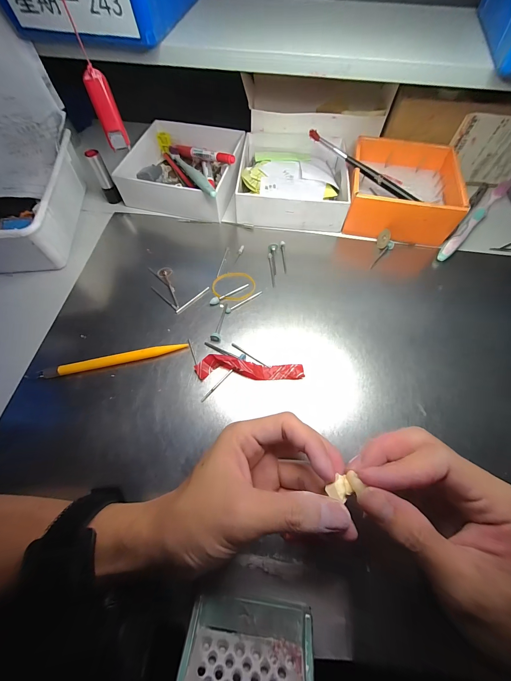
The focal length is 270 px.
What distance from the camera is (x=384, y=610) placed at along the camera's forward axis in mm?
175

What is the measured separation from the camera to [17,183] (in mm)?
319

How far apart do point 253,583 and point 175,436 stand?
11.4cm

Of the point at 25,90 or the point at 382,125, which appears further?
the point at 382,125

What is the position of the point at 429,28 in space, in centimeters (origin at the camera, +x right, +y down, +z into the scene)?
(19.0, -34.0, 29.0)

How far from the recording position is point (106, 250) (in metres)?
0.337

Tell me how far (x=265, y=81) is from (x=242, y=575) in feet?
1.793

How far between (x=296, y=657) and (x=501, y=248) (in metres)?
0.433

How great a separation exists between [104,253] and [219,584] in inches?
13.97

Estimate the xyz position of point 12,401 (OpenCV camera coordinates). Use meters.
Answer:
(-0.220, 0.056, 0.241)

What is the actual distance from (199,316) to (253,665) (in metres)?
0.249

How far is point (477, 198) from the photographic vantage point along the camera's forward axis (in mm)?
352

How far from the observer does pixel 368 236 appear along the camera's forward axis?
0.325m

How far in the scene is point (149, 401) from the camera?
0.236 metres

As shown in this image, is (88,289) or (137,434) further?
(88,289)

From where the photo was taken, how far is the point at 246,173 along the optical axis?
345 mm

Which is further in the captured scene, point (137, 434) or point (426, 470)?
point (137, 434)

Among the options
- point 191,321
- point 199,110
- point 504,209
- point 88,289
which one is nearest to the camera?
point 191,321

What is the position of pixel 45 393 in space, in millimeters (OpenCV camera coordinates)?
(-195, 50, 248)

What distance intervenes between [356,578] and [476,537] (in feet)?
0.308

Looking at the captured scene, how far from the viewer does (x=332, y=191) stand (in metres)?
0.336

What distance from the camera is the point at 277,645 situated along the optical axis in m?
0.160

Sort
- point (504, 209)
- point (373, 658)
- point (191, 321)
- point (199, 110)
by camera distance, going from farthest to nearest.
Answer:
point (199, 110)
point (504, 209)
point (191, 321)
point (373, 658)
